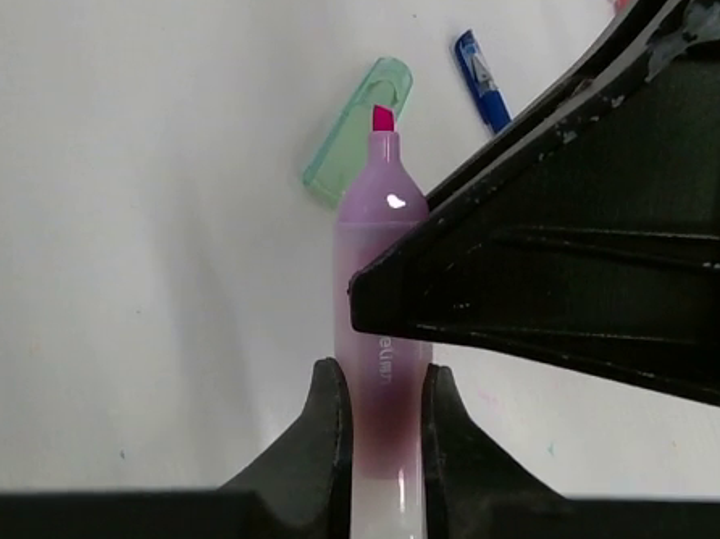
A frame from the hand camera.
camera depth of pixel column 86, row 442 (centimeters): 22.6
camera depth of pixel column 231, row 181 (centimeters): 27.3
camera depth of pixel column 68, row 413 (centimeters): 22.7
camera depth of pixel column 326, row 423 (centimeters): 10.5
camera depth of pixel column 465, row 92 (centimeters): 33.0
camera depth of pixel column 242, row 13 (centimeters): 29.9
